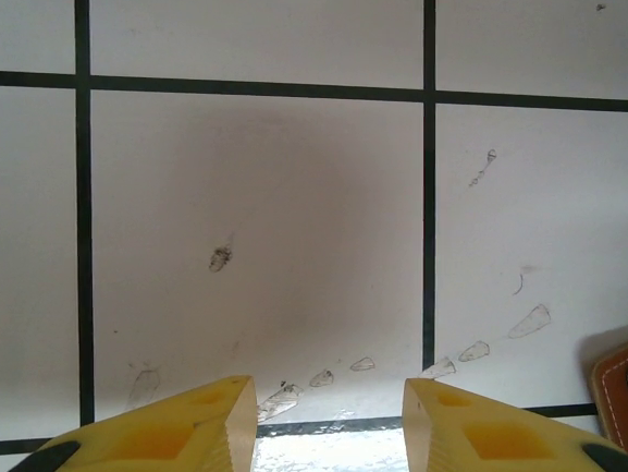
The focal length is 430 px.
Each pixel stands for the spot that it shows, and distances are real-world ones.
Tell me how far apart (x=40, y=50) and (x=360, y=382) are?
13.0 cm

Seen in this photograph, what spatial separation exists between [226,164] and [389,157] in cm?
4.8

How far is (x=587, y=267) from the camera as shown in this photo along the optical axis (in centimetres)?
13.8

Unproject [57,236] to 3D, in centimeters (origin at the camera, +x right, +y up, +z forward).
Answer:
(-7.1, 0.0, 11.9)

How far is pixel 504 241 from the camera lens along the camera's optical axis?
13.5 centimetres

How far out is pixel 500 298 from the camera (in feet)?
0.441

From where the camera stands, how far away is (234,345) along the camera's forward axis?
125 mm

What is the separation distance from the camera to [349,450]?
0.425ft

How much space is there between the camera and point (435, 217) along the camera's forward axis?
13.2cm

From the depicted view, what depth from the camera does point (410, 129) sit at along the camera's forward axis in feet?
0.429

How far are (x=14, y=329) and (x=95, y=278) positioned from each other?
0.025 meters

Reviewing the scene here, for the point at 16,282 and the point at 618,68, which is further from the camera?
the point at 618,68

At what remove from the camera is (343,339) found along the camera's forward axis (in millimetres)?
129

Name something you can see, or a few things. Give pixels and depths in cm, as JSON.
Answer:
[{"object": "card holder", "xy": [620, 385], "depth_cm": 13.0}]

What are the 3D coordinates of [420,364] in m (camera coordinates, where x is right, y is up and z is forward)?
(0.033, -0.040, 0.132)

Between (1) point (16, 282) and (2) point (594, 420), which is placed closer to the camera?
(1) point (16, 282)

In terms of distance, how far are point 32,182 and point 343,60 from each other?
9.4 centimetres
